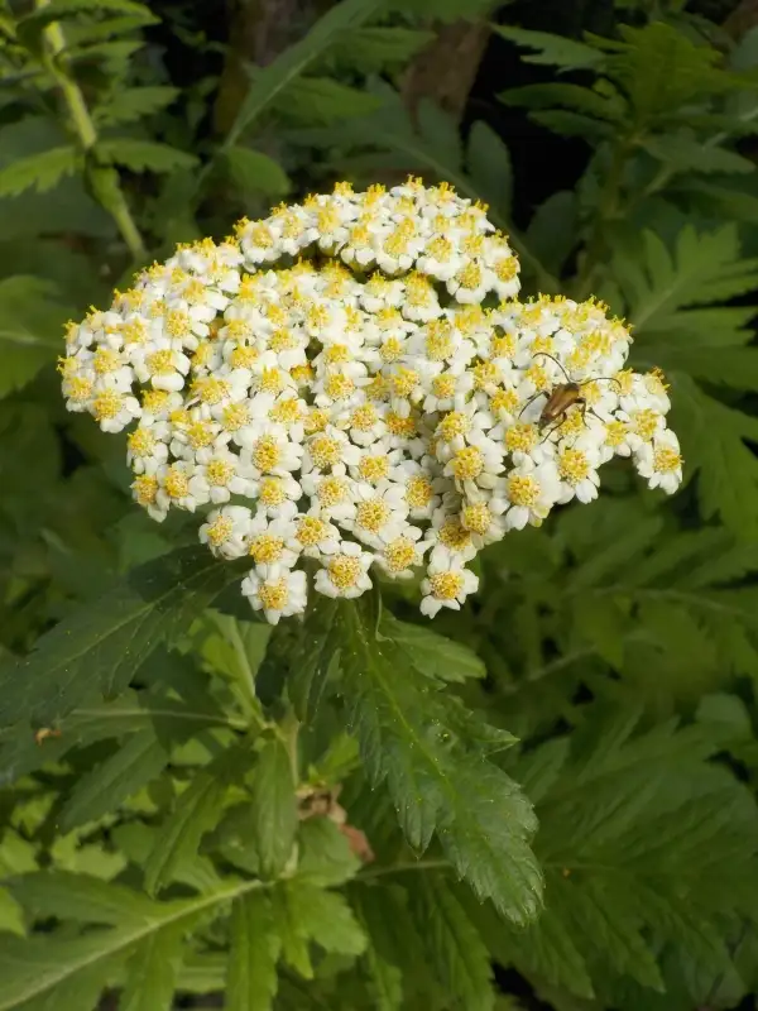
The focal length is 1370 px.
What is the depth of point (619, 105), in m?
0.251
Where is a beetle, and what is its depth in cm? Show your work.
Position in the image: (561, 398)
Edge pixels: (537, 422), (609, 375)
Span in pixels = √((609 − 537)² + (422 − 375)²) = 86 px
Real span ≈ 1.1 cm
Distance from the camera = focal length × real span / span in pixels = 1370 × 1.1 / 86 = 17.5 cm
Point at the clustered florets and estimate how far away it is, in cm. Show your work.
Position in the image: (364, 392)
Edge pixels: (66, 377), (662, 412)
Span in pixels = √((662 − 66)² + (412 − 377)²) = 597 px
Real span ≈ 8.3 cm
Distance from the camera = focal length × real span / span in pixels = 1370 × 8.3 / 597 = 19.0 cm
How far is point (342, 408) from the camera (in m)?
0.189
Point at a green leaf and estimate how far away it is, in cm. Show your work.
Position in the image: (436, 768)
Edge pixels: (340, 619), (532, 915)
Span in pixels = √((532 − 340)² + (915 − 619)²) = 353 px
Real span ≈ 4.3 cm
Distance from the camera = focal length × real span / span in pixels = 1370 × 4.3 / 353 = 16.7 cm
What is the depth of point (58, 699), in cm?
17.9
